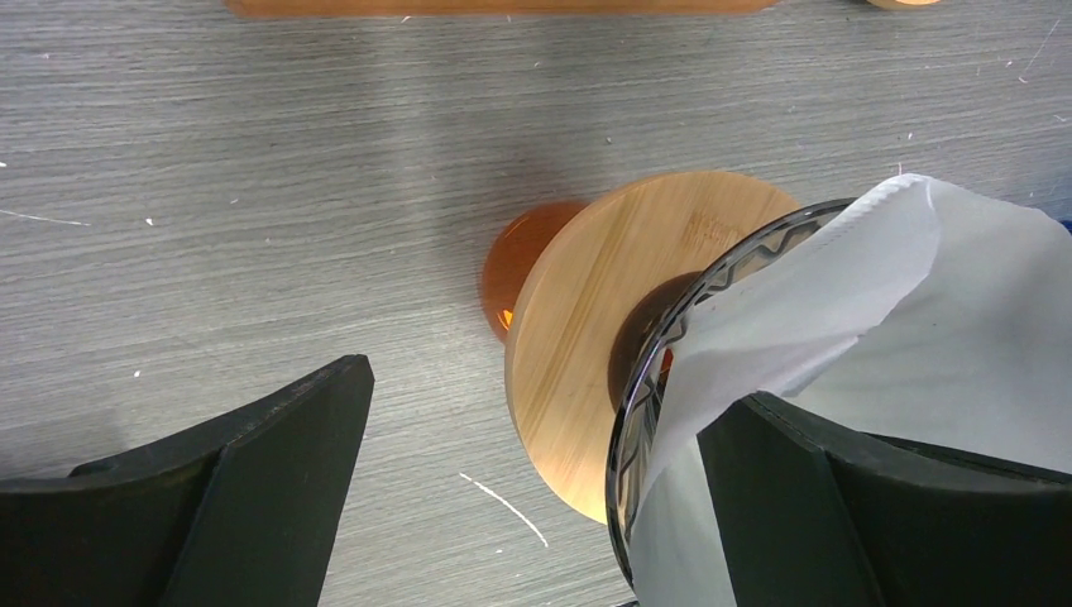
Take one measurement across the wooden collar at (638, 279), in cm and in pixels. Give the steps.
Real size: about 9.9 cm
Opposite edges: (529, 458), (705, 171)
Size in pixels = sqrt((705 - 529)^2 + (458 - 171)^2) = 337 px
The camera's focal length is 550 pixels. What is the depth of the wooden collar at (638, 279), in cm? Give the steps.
Depth = focal length * real size / size in pixels = 550 * 9.9 / 337 = 16.2 cm
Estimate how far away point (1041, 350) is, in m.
0.117
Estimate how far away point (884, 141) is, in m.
0.342
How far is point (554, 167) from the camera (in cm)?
28.9
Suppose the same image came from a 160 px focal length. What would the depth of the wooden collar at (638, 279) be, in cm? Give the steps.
Depth = focal length * real size / size in pixels = 160 * 9.9 / 337 = 4.7 cm
